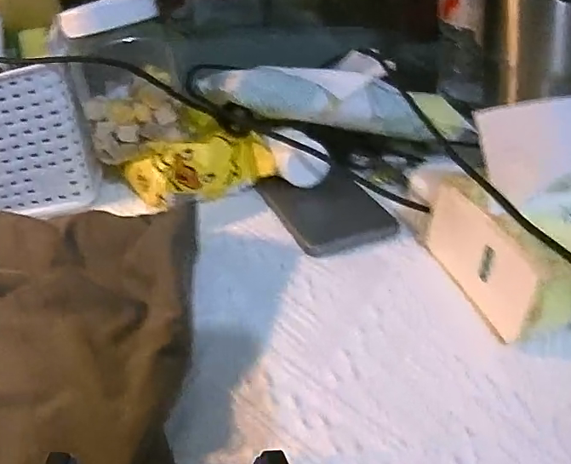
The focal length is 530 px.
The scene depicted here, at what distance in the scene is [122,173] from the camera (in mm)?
399

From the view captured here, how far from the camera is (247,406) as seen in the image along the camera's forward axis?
21.7cm

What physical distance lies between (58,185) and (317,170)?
18.1 cm

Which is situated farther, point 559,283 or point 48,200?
point 48,200

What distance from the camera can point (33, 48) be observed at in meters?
0.35

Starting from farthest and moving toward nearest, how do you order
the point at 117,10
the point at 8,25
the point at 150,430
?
the point at 8,25
the point at 117,10
the point at 150,430

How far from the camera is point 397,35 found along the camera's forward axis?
0.67 m

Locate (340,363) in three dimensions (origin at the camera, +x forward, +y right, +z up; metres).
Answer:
(0.238, 0.027, -0.060)

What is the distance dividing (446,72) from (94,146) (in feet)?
0.96

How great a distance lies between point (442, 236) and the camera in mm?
291

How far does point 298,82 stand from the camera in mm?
330

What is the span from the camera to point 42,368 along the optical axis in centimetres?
22.6

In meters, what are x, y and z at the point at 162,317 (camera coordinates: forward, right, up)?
(0.240, -0.058, -0.040)

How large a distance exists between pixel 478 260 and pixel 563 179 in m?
0.06

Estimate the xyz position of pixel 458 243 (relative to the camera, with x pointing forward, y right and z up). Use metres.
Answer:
(0.277, 0.095, -0.003)

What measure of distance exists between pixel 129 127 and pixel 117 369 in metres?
0.18

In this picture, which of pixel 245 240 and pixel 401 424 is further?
pixel 245 240

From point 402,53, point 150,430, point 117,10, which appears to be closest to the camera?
point 150,430

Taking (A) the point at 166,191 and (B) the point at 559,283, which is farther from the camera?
(A) the point at 166,191

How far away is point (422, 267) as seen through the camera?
299 millimetres

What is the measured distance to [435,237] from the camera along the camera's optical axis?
298 mm

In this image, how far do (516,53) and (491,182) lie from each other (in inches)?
4.92

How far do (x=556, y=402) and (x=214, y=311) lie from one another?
180 millimetres
